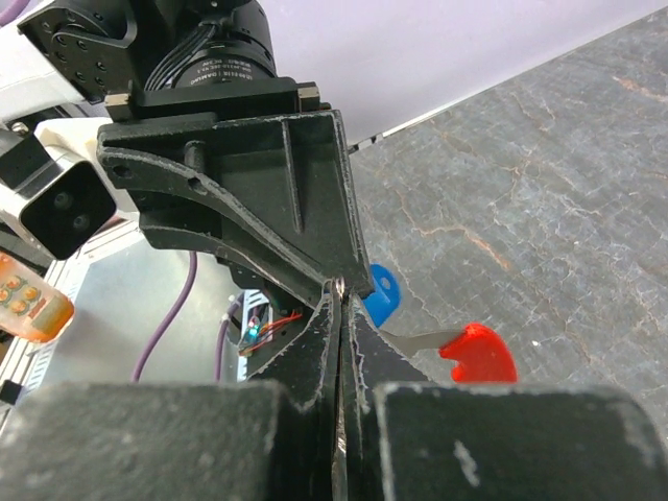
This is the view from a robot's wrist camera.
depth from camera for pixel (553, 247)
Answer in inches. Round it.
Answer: 16 inches
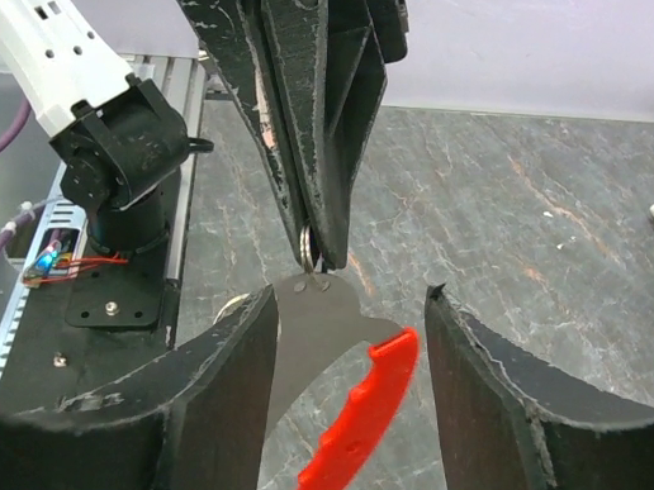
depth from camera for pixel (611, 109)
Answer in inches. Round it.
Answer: 32 inches
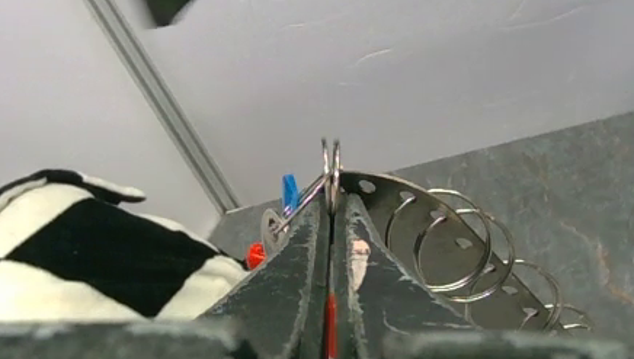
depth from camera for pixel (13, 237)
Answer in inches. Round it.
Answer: 25 inches
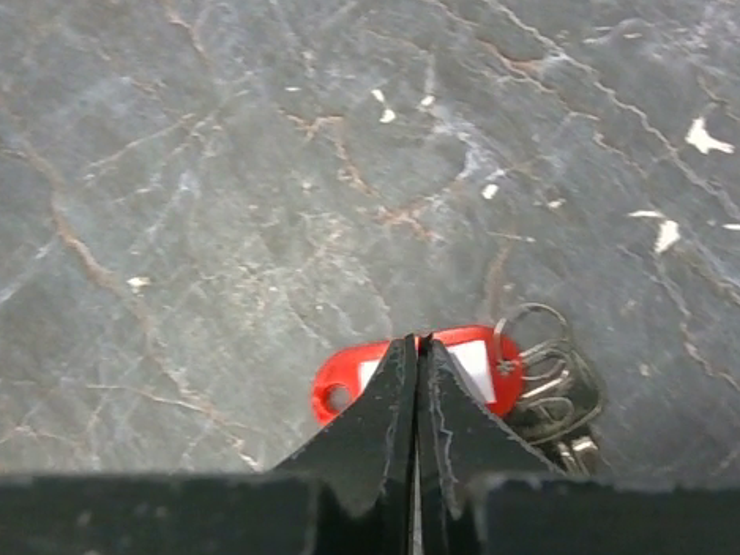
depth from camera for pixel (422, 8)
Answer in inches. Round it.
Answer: 7 inches
